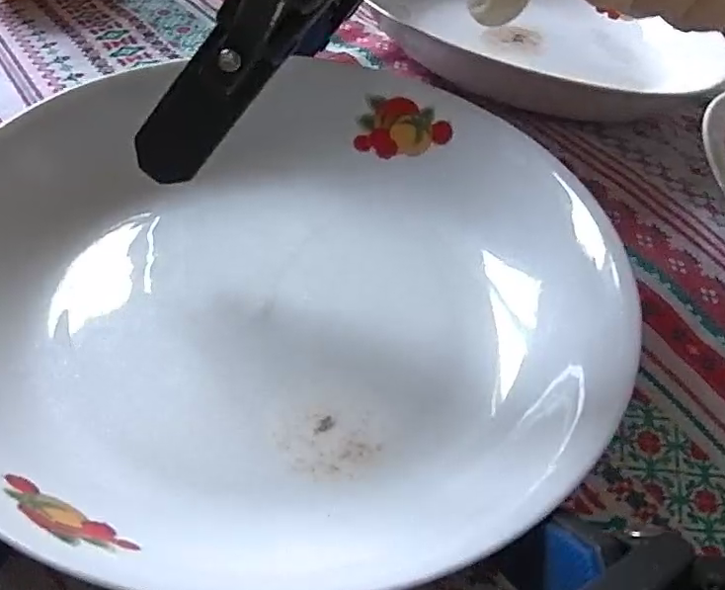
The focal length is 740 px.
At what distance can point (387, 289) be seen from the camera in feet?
0.641

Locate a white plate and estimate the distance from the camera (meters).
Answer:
(261, 337), 0.181 meters

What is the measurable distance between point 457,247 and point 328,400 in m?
0.062

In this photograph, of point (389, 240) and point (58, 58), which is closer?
point (389, 240)

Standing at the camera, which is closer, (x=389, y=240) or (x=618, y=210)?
(x=389, y=240)

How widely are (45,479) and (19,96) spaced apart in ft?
0.647

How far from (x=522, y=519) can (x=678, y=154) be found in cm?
21.6

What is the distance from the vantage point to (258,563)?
12.4 cm

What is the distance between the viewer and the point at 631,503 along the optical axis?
165mm

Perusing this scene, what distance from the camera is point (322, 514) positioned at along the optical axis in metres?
0.143

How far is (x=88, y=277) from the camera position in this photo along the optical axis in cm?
18.3

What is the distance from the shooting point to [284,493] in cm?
14.9

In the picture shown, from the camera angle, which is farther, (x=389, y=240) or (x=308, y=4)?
(x=389, y=240)

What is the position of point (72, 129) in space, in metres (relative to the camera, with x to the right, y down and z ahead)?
(-0.083, -0.048, 0.197)

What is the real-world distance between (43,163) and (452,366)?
12.4 centimetres

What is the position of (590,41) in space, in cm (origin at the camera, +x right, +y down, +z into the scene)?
(11.9, -12.8, 34.7)

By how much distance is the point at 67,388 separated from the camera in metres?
0.159

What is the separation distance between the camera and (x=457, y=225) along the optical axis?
207 millimetres
